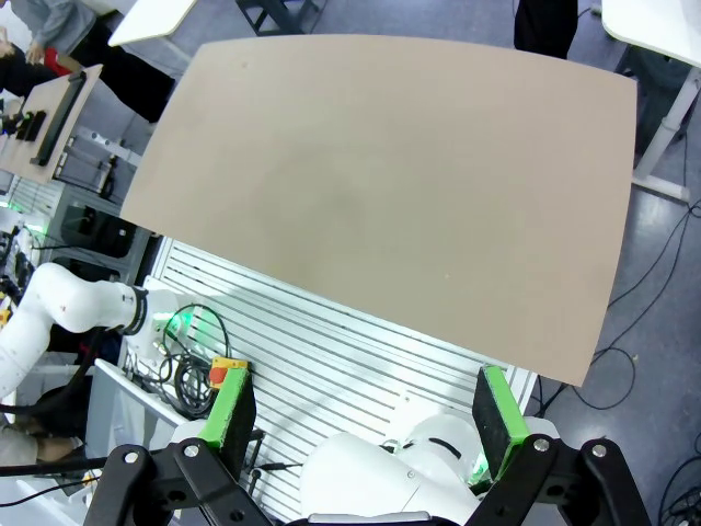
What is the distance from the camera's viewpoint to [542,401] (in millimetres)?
1312

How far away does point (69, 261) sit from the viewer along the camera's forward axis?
76.71 inches

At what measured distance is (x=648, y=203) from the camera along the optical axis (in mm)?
1271

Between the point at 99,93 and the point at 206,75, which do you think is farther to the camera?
the point at 99,93

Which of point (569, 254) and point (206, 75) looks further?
point (206, 75)

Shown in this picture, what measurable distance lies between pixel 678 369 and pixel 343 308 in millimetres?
1329

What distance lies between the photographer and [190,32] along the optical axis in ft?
8.66

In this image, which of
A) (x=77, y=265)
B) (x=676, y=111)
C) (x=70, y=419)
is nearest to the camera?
(x=676, y=111)

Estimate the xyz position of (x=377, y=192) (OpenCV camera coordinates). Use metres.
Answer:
(0.047, -0.146, 0.728)

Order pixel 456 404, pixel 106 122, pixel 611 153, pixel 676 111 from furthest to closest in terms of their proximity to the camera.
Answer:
pixel 106 122 → pixel 676 111 → pixel 456 404 → pixel 611 153

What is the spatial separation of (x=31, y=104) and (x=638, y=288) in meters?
3.21

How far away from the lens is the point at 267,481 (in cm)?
84.2

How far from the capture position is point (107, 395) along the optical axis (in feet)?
3.33

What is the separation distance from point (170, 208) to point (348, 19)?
5.835 feet

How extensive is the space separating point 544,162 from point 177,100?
99.9cm

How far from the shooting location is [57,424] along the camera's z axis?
5.124 feet

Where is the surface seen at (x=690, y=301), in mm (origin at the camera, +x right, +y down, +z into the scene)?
(1320, 120, 1140)

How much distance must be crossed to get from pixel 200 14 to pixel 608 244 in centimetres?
340.0

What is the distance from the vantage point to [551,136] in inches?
24.74

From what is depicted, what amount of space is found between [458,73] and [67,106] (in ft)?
5.50

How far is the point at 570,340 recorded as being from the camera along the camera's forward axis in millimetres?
557

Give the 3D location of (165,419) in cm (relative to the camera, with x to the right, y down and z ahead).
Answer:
(-48.5, 38.5, 90.7)

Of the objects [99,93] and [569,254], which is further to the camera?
[99,93]
